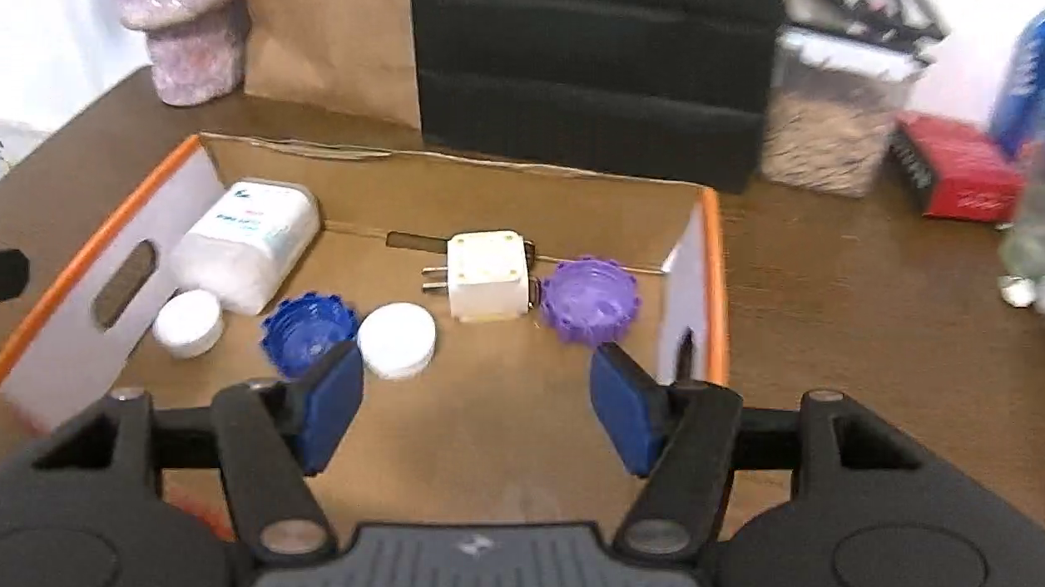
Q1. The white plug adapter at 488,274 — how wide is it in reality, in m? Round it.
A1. 0.04 m

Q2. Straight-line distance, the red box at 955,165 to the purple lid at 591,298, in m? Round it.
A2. 0.31 m

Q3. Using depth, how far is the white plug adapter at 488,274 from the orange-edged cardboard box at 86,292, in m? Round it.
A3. 0.23 m

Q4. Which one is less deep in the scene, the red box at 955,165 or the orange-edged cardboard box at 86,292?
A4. the orange-edged cardboard box

